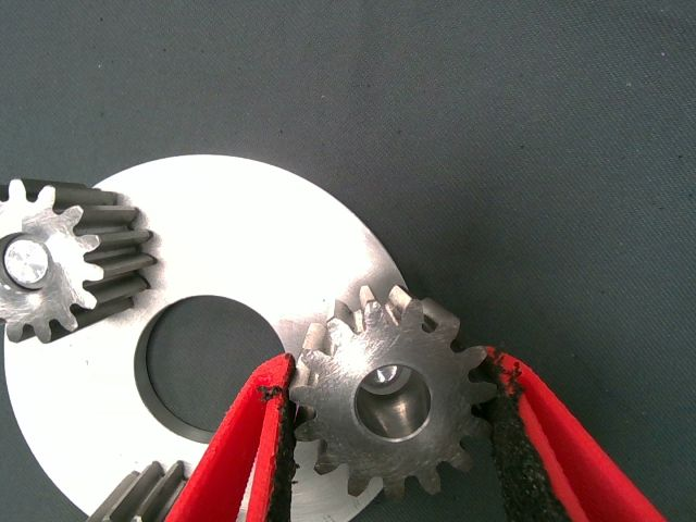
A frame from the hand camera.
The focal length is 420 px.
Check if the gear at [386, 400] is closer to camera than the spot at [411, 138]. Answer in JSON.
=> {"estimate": true}
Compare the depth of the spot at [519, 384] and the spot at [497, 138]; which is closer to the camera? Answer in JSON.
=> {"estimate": "spot at [519, 384]"}
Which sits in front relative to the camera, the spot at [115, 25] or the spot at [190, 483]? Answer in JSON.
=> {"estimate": "spot at [190, 483]"}
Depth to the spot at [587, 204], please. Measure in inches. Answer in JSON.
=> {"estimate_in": 5.4}
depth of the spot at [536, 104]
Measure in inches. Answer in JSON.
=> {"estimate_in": 5.2}
